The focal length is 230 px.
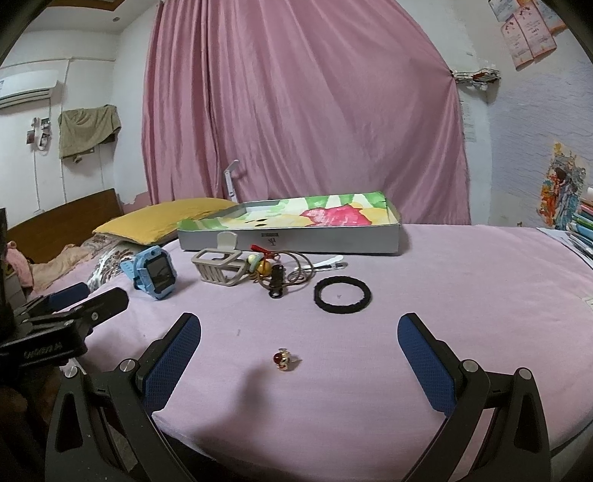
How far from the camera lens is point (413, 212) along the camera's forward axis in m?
1.434

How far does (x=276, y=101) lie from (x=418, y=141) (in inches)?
41.20

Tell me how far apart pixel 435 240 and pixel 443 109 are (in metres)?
1.483

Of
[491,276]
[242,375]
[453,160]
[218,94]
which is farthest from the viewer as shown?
[218,94]

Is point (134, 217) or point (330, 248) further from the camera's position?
point (134, 217)

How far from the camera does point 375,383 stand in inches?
4.16

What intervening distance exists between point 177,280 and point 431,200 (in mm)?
1568

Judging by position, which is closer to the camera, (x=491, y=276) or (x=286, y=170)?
(x=491, y=276)

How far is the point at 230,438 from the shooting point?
79 millimetres

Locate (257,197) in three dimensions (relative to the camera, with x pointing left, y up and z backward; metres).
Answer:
(0.291, 0.324, -1.703)

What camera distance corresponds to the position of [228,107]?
1643 mm

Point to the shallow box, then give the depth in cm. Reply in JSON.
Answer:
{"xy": [295, 239], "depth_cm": 29.9}

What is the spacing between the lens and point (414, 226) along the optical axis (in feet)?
1.266

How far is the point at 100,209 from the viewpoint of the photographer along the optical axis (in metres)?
1.965

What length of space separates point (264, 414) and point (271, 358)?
0.041 meters

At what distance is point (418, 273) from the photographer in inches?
8.68

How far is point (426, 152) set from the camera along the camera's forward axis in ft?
4.331

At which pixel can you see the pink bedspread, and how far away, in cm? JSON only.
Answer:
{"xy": [467, 289], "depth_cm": 17.7}

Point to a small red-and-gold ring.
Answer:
(283, 360)

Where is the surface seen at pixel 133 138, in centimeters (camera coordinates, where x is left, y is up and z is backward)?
(185.4, 118.5, -199.9)
